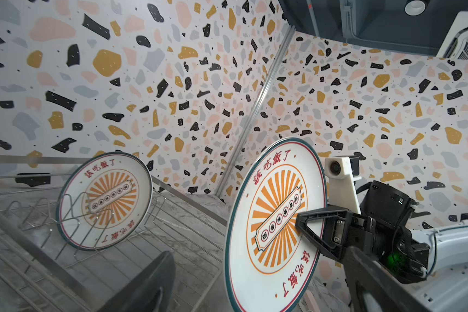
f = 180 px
How far forward must the end effector still travel before its fingertips draw level with the plate seen at (104, 200) in inches?
Answer:
9.2 inches ahead.
The plate seen at (104, 200) right of the gripper? Return a boolean.
Answer:
False
